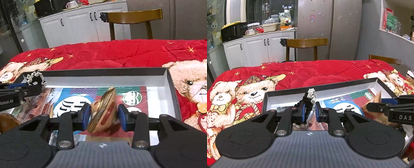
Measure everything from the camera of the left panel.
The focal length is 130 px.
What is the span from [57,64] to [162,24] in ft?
3.526

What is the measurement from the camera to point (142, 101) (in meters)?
0.196

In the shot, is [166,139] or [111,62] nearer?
[166,139]

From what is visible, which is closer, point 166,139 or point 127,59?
point 166,139

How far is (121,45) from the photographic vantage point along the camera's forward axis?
37.8 centimetres

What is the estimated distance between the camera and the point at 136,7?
1002 millimetres

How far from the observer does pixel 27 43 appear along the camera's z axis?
1.702m

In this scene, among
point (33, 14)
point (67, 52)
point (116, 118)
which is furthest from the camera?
point (33, 14)

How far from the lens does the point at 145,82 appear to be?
21.5cm

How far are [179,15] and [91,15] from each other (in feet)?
3.409

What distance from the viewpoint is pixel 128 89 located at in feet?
0.719

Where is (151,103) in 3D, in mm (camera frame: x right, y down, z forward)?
(73, 31, 189)

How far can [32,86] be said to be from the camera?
0.658 ft

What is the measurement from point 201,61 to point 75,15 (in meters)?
1.642

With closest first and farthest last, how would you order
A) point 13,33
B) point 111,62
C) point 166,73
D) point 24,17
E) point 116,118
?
point 116,118 → point 166,73 → point 111,62 → point 13,33 → point 24,17

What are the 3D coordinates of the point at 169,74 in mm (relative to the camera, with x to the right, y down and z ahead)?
(102, -13, 185)

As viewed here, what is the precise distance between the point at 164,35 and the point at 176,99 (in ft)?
3.841

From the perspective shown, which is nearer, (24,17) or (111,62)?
(111,62)

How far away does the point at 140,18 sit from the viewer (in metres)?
0.801

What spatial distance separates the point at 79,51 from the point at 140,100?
27.0 centimetres

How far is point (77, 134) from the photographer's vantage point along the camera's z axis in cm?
17.5

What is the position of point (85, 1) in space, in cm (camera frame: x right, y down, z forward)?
(-24.6, -110.6, 150.6)

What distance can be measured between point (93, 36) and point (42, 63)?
4.594ft
